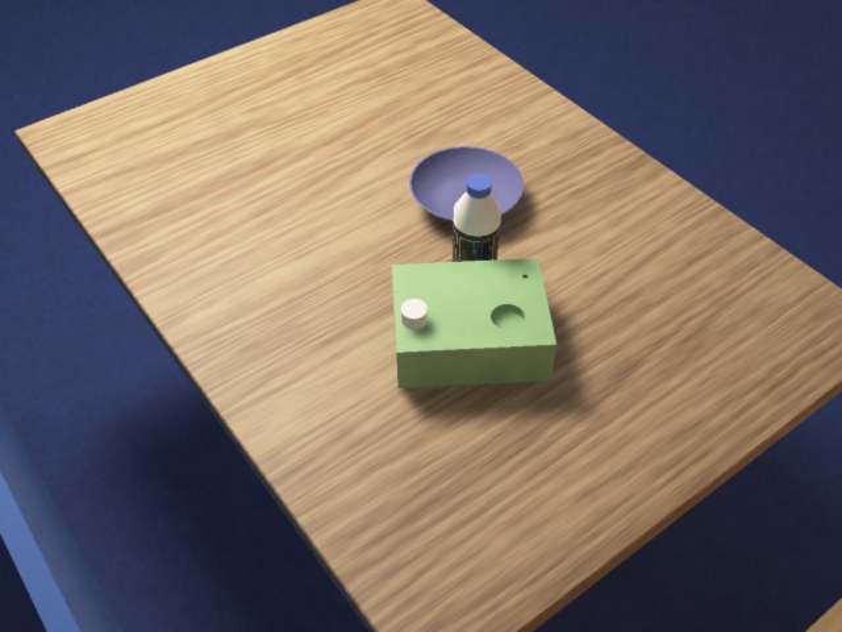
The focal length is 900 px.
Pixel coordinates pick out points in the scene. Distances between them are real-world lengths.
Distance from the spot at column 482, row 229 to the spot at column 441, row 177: 23 centimetres
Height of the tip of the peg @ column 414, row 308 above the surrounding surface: 2 centimetres
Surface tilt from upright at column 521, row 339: 89°
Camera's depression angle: 49°
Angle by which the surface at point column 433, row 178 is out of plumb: 55°
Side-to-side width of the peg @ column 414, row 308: 3 centimetres
